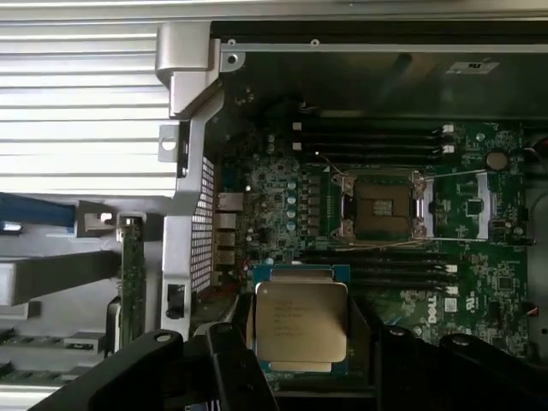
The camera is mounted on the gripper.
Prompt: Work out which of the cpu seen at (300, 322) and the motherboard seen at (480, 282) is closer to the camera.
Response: the cpu

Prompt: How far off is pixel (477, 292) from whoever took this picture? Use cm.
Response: 33.4 centimeters

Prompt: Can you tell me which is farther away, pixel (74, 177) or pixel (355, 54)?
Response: pixel (74, 177)

